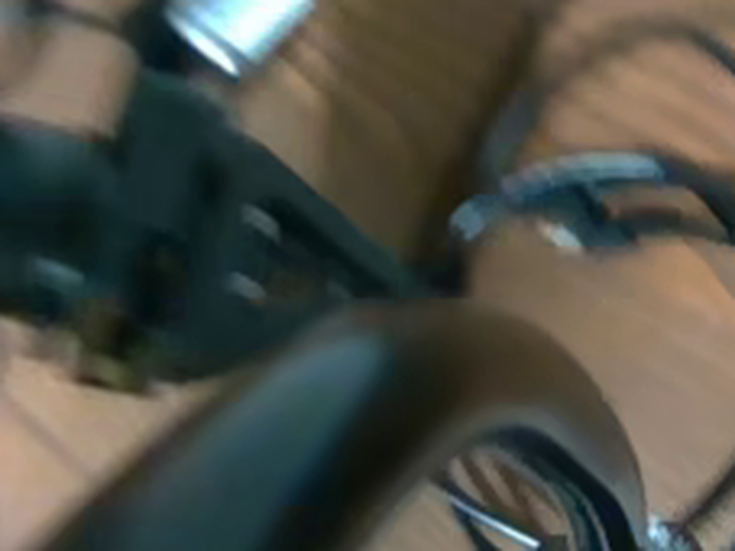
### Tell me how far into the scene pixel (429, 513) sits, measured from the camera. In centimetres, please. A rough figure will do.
Approximately 34 cm

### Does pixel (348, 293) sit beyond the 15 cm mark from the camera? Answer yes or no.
Yes

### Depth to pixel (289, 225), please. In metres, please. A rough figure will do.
Approximately 0.32 m

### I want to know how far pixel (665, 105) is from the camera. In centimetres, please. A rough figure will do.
Approximately 31 cm

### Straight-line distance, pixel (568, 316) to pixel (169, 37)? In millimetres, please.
Approximately 145 mm

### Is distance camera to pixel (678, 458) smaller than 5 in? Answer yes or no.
No

